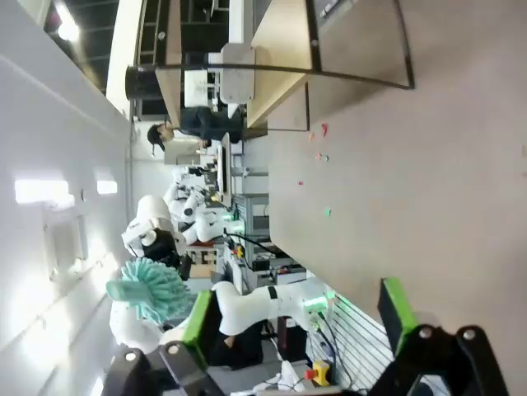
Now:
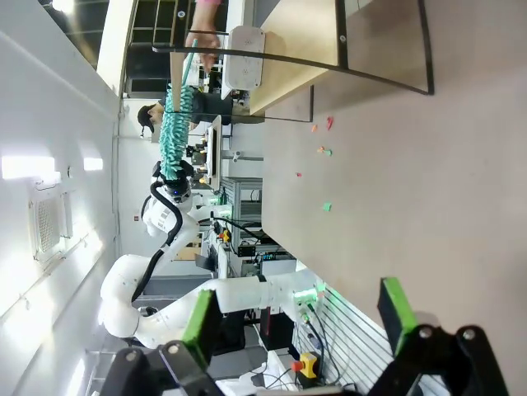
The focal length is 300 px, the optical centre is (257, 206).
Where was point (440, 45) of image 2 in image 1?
[417, 40]
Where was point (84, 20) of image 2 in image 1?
[90, 47]
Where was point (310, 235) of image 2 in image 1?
[314, 241]
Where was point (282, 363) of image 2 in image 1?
[296, 373]
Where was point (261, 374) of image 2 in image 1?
[276, 384]
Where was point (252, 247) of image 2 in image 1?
[266, 261]
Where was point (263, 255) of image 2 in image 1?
[277, 269]
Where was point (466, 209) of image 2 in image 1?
[453, 197]
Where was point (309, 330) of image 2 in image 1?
[321, 338]
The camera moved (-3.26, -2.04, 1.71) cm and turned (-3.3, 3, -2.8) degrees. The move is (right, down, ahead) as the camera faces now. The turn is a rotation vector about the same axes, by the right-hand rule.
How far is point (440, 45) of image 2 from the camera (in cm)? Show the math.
Match in image 1: (417, 40)
Lens distortion: too large to triangulate
Depth by eye ≈ 31.1 cm
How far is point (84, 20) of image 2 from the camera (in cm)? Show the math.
Match in image 1: (90, 47)
Lens distortion: too large to triangulate
Depth by eye ≈ 464.3 cm
